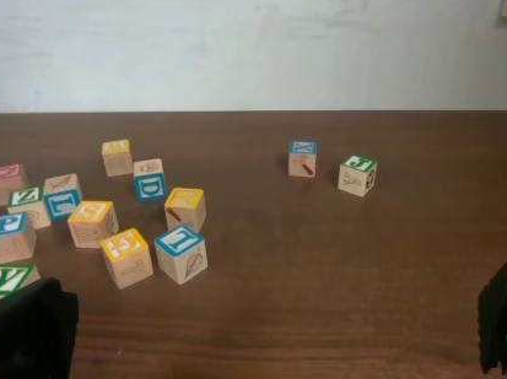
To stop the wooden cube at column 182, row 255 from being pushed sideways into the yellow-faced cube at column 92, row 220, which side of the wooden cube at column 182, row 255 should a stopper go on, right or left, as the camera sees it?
left
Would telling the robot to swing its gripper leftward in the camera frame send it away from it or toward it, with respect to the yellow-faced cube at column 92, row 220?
toward it
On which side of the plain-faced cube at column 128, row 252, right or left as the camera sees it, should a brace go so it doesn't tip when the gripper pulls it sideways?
right
